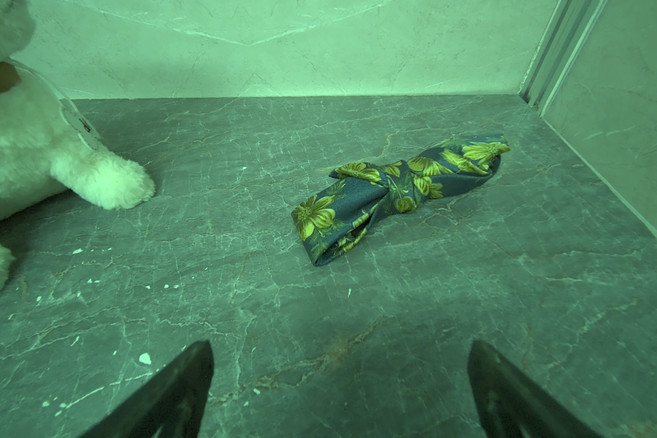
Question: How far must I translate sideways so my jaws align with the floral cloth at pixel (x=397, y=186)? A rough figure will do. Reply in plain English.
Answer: The left/right displacement of the floral cloth at pixel (x=397, y=186) relative to the tool tip is 4 centimeters right.

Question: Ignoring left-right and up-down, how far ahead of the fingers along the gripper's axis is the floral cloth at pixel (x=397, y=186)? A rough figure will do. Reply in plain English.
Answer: In the gripper's forward direction, the gap from the tips to the floral cloth at pixel (x=397, y=186) measures 13 centimeters.

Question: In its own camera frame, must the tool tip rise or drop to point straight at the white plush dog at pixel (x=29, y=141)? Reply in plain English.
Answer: The gripper, to aim squarely at the white plush dog at pixel (x=29, y=141), must move in the image up.

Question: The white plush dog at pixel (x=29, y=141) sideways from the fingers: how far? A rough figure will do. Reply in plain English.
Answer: The lateral offset of the white plush dog at pixel (x=29, y=141) from the gripper fingertips is 23 centimeters left.

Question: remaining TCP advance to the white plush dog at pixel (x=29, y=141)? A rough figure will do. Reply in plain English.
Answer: To be level with the white plush dog at pixel (x=29, y=141), the gripper must still advance 12 centimeters.

